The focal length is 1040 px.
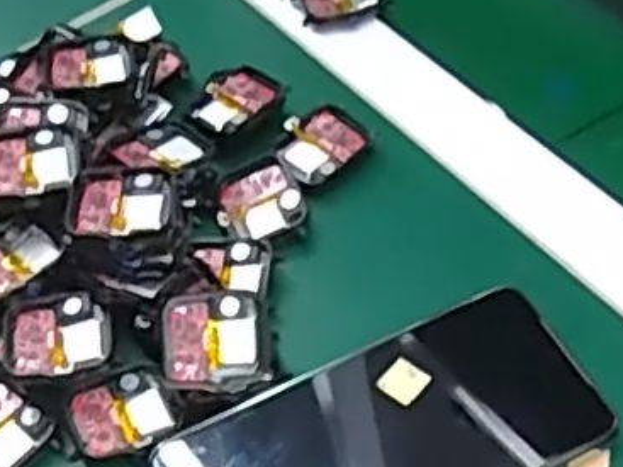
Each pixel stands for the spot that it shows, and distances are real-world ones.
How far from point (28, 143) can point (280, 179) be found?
11.2cm

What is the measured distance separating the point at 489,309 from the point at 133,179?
0.502 feet

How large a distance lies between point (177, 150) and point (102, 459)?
0.14m

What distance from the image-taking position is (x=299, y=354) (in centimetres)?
42.9

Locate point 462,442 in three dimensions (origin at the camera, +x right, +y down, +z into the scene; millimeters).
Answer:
(56, 77, 385)

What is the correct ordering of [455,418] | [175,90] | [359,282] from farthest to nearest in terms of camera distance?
[175,90], [359,282], [455,418]

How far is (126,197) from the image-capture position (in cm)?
41.6

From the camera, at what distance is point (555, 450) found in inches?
14.91

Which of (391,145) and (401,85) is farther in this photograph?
(401,85)

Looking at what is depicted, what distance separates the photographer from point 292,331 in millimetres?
436

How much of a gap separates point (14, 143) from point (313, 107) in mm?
143

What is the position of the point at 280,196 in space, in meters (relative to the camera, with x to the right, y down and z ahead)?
(-0.014, -0.017, 0.466)

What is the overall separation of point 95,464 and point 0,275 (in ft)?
0.29

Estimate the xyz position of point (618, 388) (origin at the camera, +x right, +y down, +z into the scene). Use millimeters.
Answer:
(118, 60, 404)

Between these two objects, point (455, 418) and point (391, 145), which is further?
point (391, 145)

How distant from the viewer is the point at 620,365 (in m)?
0.41

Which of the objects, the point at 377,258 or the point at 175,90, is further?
the point at 175,90

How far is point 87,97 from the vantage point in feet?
1.60

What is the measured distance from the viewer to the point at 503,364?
1.321 feet

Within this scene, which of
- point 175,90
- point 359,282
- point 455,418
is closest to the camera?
point 455,418

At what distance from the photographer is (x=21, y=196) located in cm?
42.3

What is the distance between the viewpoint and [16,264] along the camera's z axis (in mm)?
427

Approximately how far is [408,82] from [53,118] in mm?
182
